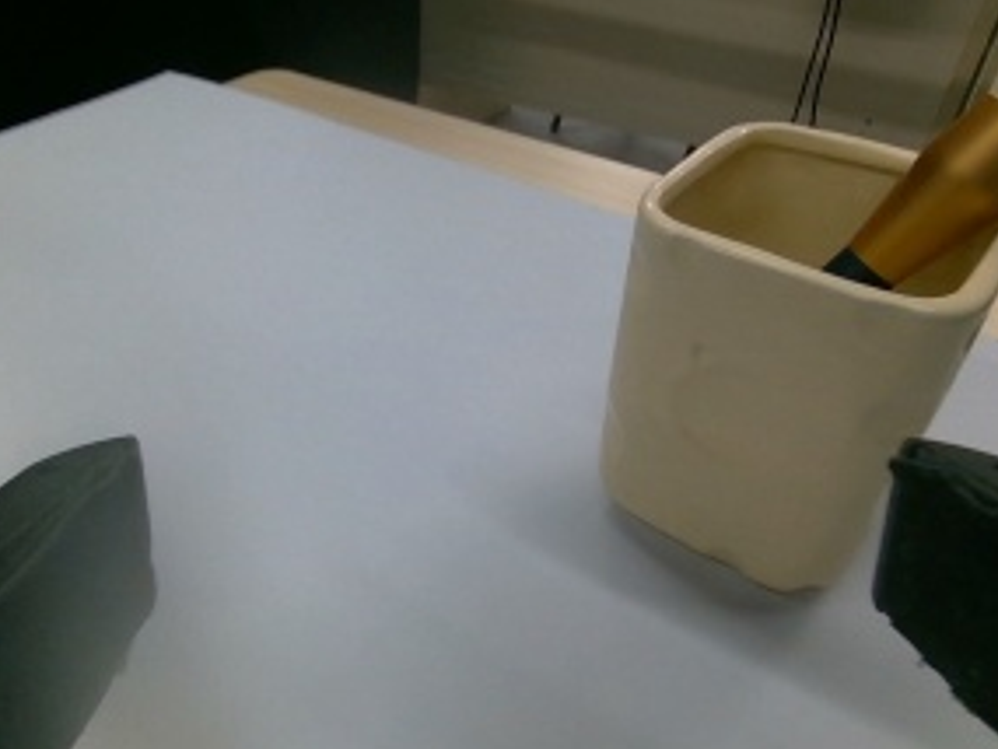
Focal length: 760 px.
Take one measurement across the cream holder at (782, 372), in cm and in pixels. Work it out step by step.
Actual size ≈ 12.8 cm
Edges: (679, 540), (869, 141)
Apparent size = √((869 − 679)² + (540 − 141)²) = 442 px
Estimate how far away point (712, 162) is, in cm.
21.7
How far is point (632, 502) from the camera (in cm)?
24.7
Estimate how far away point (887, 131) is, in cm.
125.6
